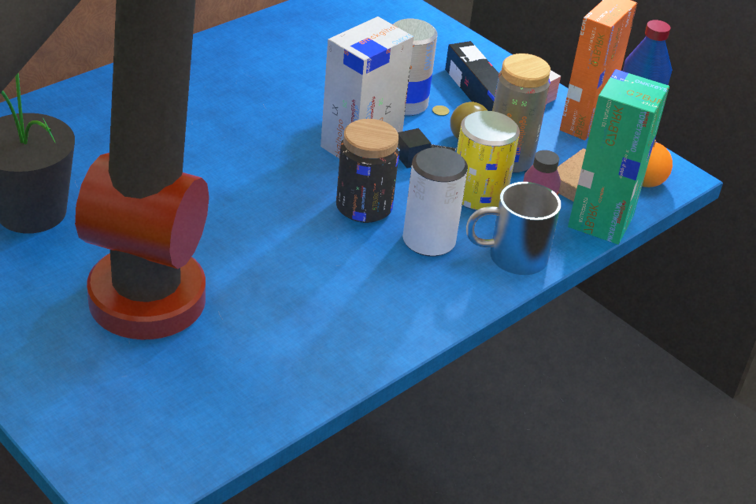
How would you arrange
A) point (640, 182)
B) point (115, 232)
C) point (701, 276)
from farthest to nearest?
point (701, 276) > point (640, 182) > point (115, 232)

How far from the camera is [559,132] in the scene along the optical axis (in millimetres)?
1771

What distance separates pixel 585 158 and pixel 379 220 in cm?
26.5

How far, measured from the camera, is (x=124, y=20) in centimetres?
122.1

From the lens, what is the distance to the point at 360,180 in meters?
1.533

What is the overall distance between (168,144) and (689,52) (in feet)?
3.461

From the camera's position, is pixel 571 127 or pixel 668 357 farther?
pixel 668 357

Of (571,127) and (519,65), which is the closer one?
(519,65)

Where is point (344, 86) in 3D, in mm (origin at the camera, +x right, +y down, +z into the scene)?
(-43, -211, 1606)

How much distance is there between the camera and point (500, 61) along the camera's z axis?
6.247 feet

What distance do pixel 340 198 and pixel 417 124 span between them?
0.786 feet

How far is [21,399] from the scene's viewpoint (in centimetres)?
131.1

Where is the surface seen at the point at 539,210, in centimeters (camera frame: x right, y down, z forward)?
(19.8, -5.1, 154.6)

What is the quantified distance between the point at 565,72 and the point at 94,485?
1311 mm

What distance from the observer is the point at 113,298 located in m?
1.387

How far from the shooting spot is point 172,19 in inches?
47.86

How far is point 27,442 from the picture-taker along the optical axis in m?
1.268
